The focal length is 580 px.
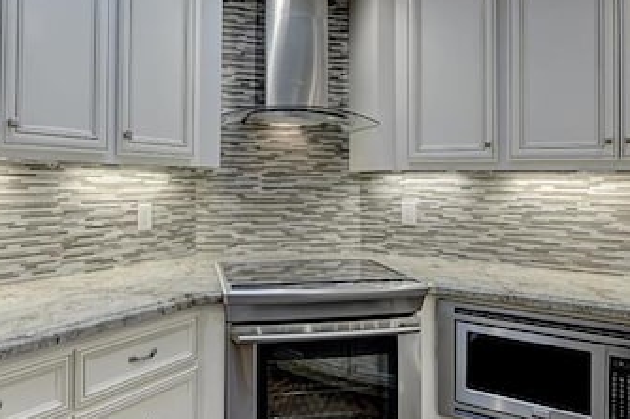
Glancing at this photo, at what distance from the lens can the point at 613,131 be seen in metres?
2.26

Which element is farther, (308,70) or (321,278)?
(308,70)

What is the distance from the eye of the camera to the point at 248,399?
210 centimetres

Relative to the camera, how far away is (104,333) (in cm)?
168

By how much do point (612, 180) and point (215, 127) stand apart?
1710mm

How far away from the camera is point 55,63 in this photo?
187 centimetres

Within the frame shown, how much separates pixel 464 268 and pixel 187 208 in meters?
1.36

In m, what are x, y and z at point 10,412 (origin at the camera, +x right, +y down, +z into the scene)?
(-0.76, 0.50, 1.41)

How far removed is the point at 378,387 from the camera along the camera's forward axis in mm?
2265

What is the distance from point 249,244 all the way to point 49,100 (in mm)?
1360

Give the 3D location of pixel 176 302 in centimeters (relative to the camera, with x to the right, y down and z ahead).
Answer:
(-46, 31, 192)

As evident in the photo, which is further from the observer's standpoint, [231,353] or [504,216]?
[504,216]

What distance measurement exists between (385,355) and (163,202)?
4.15 feet

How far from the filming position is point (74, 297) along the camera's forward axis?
190 centimetres

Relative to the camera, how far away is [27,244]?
215cm

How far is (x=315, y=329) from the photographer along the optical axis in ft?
6.99

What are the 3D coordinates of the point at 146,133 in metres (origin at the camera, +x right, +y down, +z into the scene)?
(-0.66, -0.30, 2.24)

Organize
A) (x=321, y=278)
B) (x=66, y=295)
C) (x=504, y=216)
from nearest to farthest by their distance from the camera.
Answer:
(x=66, y=295), (x=321, y=278), (x=504, y=216)

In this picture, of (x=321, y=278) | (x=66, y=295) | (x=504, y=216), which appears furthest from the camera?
(x=504, y=216)

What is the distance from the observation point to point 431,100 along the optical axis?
267cm

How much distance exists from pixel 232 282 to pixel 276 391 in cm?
43

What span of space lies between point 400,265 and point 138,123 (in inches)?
53.1

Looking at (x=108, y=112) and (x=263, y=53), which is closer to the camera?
(x=108, y=112)
